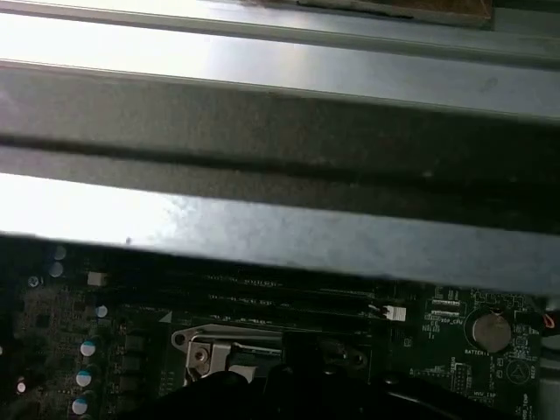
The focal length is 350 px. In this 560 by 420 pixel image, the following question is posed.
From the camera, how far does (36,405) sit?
0.18 meters

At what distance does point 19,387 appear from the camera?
175 mm

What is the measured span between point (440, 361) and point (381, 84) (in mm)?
164

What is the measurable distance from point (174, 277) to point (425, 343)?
0.14 meters

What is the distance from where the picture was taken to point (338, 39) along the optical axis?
0.718 ft

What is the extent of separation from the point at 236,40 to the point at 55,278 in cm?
17.6

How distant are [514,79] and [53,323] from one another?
30.5cm

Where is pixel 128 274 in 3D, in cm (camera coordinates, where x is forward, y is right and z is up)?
(18.3, -7.9, -3.2)

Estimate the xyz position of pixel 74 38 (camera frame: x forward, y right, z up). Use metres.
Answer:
(0.219, -0.129, 0.112)

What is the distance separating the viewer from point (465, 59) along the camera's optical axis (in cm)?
21.7

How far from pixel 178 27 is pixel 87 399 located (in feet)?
0.73

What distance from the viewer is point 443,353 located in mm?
181

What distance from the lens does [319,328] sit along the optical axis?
18.1 cm

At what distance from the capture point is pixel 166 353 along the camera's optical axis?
181 millimetres

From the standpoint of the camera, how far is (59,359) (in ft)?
0.60

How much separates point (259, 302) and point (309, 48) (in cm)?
15.8

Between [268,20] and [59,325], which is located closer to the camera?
[59,325]

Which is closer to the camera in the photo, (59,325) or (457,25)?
(59,325)

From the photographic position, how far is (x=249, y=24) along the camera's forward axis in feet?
0.72

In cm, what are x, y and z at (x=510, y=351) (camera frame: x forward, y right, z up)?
(18.2, 12.3, -7.3)

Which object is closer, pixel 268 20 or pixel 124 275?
pixel 124 275
